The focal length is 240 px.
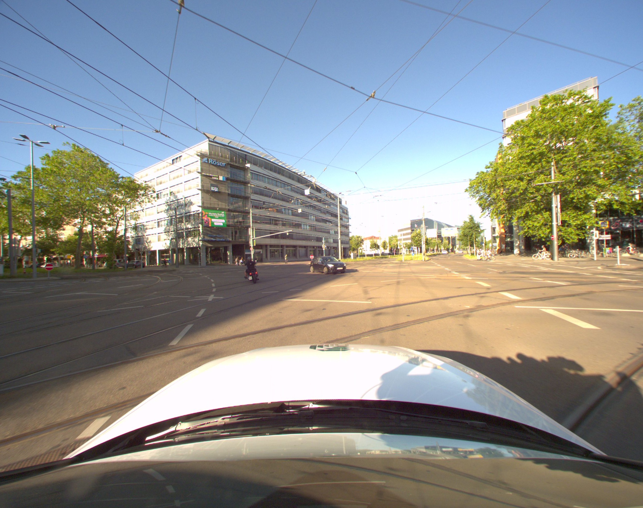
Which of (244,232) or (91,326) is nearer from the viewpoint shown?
(91,326)

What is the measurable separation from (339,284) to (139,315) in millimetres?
7960

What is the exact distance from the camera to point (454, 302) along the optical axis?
22.8ft

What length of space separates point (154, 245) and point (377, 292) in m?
63.9

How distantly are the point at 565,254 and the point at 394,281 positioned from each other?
3554 centimetres

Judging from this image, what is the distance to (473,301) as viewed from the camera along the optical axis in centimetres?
698

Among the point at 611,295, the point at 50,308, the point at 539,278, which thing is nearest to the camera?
the point at 611,295

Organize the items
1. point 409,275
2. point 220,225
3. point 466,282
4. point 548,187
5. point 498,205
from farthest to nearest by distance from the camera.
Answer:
1. point 220,225
2. point 498,205
3. point 548,187
4. point 409,275
5. point 466,282

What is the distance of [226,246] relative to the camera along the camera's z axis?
5094cm

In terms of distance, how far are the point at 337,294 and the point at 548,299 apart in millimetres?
6451

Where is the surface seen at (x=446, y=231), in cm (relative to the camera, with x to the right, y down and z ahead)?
(3246, -564, 6482)

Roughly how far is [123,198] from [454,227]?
234ft

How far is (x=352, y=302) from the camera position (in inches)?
290

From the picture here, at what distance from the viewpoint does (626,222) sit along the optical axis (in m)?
47.4

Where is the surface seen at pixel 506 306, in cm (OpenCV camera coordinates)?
(469, 138, 624)

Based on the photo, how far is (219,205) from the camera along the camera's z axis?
4879cm

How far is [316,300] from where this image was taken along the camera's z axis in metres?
7.92

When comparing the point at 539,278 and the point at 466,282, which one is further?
the point at 539,278

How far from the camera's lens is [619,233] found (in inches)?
1883

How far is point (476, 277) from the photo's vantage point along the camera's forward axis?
1311 centimetres

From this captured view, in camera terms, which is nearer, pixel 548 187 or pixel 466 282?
pixel 466 282

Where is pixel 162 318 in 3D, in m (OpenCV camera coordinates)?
(-4.34, 1.71, 6.38)

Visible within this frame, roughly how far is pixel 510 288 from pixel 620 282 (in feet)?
16.4
